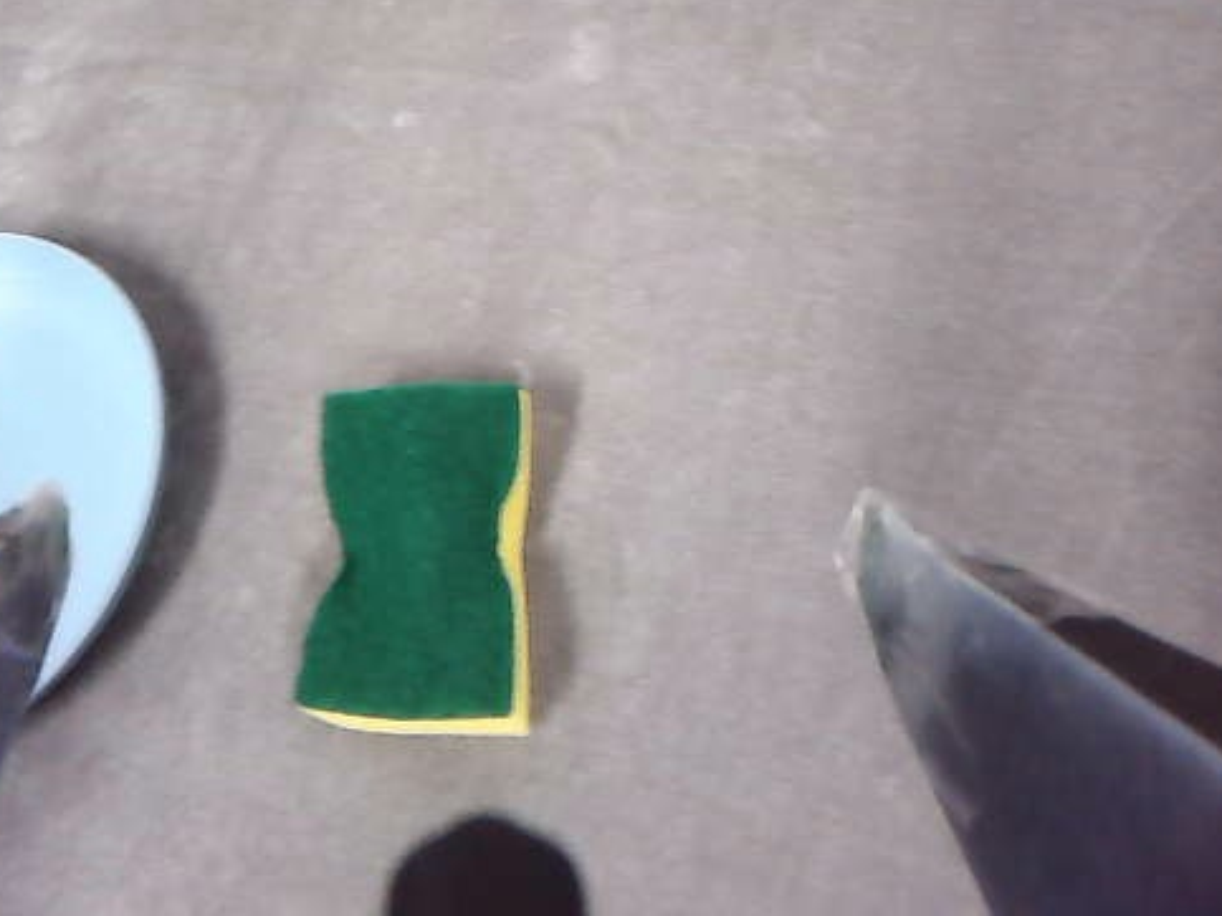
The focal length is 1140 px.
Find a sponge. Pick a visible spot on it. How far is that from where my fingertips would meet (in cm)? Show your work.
Where the fingertips would meet: pixel (466, 525), depth ~ 13.4 cm
Sponge: pixel (416, 636), depth ~ 32.4 cm
Ahead = object depth - fingertip depth = 32.4 - 13.4 = 19.0 cm
Right of the fingertips ~ -1.5 cm
Down from the fingertips ~ 6.8 cm
Distance = sqrt(ahead**2 + right**2 + down**2) = sqrt(19.0**2 + (-1.5)**2 + 6.8**2) = 20.2 cm
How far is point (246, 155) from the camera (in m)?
0.461
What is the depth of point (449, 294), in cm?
40.7
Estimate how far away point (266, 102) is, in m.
0.469
